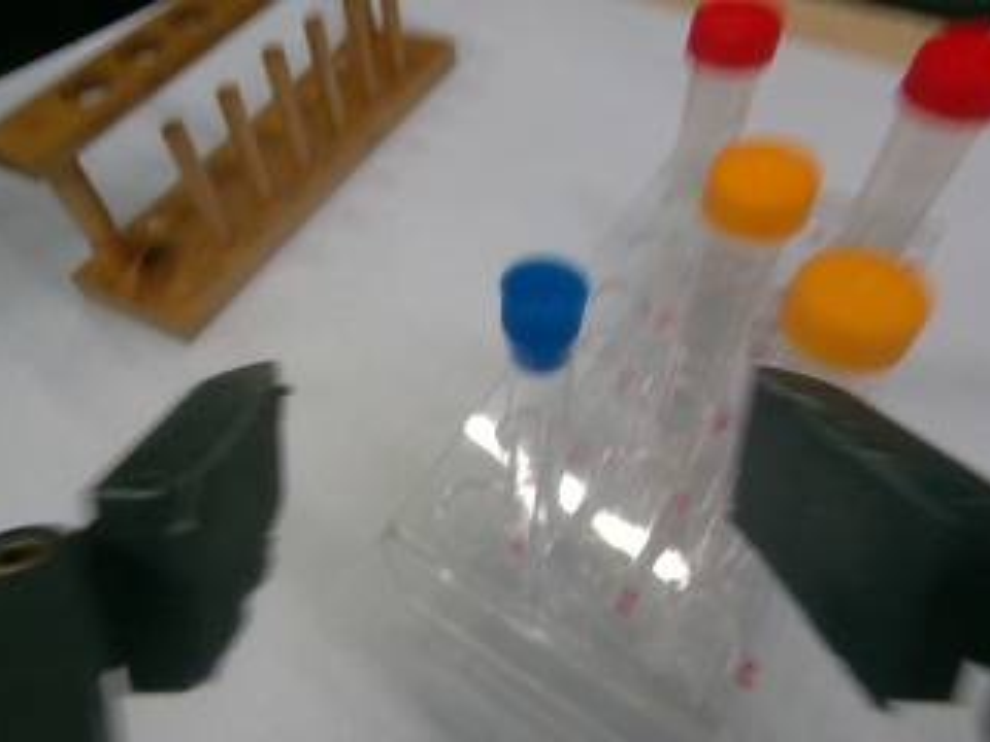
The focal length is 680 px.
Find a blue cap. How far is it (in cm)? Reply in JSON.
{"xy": [546, 282], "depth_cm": 12.5}
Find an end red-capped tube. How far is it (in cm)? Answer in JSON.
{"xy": [734, 51], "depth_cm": 15.8}
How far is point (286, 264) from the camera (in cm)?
30.9
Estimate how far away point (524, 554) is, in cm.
14.4
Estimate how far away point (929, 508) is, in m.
0.061
